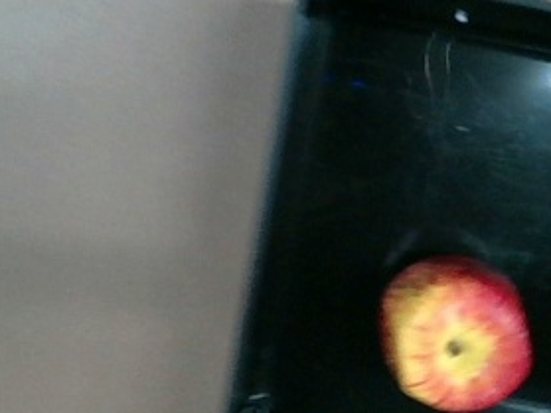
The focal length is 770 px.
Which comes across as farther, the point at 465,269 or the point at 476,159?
the point at 476,159

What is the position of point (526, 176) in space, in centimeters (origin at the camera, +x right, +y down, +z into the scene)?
(13.1, -1.5, 38.8)

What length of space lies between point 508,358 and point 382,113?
13.7 centimetres

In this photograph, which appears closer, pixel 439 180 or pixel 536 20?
pixel 536 20

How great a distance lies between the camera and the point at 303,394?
0.42 meters

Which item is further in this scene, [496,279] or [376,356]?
[376,356]

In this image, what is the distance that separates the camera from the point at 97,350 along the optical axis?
43.2 cm

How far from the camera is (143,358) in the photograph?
1.411 feet

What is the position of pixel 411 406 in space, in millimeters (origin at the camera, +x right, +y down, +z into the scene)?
(76, 110, 418)

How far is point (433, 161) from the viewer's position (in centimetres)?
39.2

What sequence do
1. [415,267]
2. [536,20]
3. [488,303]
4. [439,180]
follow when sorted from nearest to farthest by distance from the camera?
[536,20]
[488,303]
[415,267]
[439,180]

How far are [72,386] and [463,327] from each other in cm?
22.4

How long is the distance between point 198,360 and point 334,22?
0.20m

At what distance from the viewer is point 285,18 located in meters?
0.39

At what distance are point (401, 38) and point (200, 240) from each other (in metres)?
0.15

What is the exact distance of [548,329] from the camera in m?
0.40

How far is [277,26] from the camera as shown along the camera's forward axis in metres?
0.39

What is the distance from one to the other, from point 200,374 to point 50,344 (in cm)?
8.4

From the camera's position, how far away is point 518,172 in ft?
1.27

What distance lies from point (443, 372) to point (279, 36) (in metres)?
0.18

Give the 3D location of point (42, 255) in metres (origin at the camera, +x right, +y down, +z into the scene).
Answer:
(-0.125, 0.027, 0.426)

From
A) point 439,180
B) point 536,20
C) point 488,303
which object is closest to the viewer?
point 536,20

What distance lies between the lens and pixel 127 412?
17.20 inches
